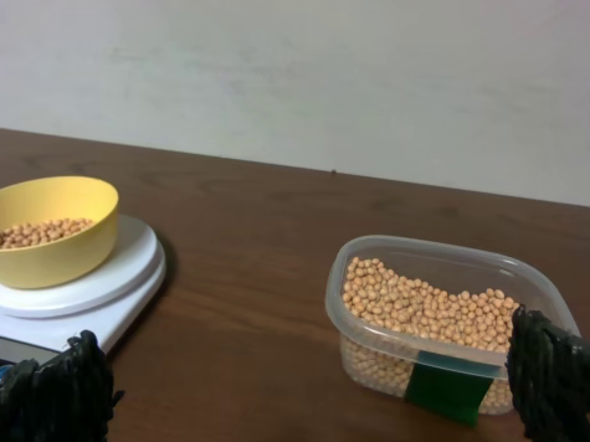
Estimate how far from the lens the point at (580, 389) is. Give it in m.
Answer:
The depth is 0.071 m.
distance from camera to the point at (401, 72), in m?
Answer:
It's roughly 0.534 m from the lens.
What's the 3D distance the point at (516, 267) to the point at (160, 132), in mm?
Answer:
Straight line: 549 mm.
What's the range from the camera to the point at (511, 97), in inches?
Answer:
I'd estimate 20.5 in.
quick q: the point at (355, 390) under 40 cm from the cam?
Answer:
Yes.
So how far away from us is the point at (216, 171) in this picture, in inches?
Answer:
23.8 in from the camera.
